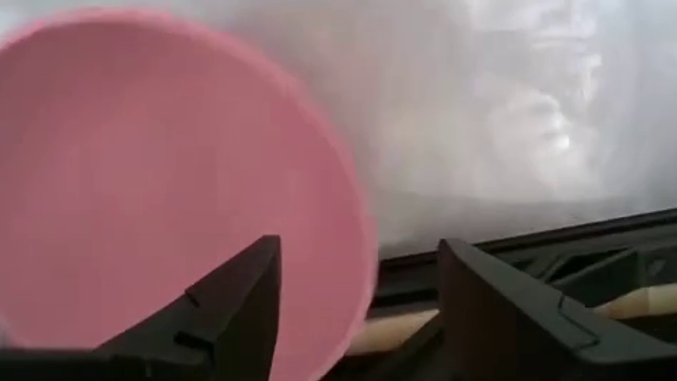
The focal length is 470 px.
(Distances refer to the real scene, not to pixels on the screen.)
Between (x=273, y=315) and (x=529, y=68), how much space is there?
0.122 metres

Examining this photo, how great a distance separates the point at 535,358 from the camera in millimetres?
67

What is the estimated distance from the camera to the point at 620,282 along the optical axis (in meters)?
0.174

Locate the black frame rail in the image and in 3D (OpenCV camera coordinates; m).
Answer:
[597,255], at (0.095, 0.024, 0.175)

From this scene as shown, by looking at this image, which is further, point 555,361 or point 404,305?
point 404,305

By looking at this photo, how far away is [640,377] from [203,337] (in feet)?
0.163

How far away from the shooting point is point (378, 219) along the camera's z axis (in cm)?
19.0

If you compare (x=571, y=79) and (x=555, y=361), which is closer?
(x=555, y=361)

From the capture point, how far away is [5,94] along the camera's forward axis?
13.3 cm

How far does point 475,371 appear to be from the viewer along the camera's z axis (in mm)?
86

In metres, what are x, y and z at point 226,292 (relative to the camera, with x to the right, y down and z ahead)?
(-0.018, 0.016, 0.074)

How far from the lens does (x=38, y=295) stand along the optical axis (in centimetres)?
16.6

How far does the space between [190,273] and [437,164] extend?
0.112 m

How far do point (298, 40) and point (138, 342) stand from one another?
0.421 ft

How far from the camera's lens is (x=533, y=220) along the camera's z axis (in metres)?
0.181

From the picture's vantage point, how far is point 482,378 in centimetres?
8.3

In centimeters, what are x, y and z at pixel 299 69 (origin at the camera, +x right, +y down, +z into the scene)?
(-1.4, -4.4, 16.8)
